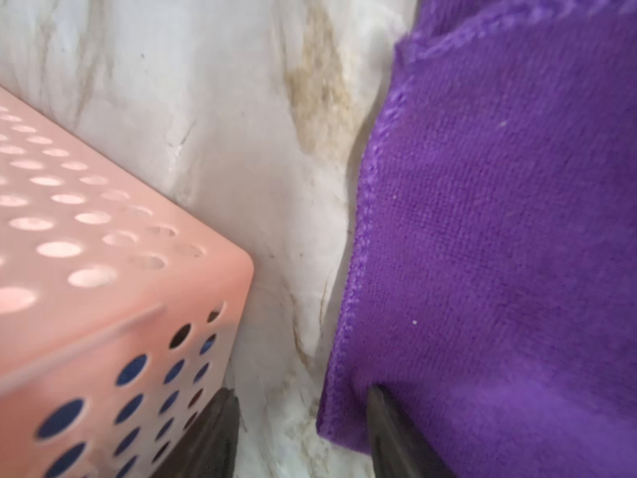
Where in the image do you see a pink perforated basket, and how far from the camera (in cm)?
(49, 231), 6.4 cm

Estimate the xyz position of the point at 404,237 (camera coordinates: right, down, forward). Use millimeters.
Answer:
(24, 0, 79)

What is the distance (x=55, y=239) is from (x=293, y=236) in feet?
0.211

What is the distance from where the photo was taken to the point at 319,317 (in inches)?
3.80

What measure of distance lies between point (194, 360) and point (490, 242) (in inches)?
3.64

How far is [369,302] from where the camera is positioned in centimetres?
8.7

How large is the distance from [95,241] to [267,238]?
1.99 inches

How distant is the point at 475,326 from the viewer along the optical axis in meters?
0.076

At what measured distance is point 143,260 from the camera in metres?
0.070

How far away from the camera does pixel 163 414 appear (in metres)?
0.078

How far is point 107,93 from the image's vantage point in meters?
0.118

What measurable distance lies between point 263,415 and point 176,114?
0.127 meters

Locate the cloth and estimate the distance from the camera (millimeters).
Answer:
(526, 207), 66 millimeters

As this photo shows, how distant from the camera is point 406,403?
0.088m

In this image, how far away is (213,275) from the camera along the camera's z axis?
0.263 ft

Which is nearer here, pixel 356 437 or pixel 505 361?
pixel 505 361

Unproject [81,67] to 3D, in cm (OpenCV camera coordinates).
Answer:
(-11.2, -7.6, 12.2)

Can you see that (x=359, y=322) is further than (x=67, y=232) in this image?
Yes
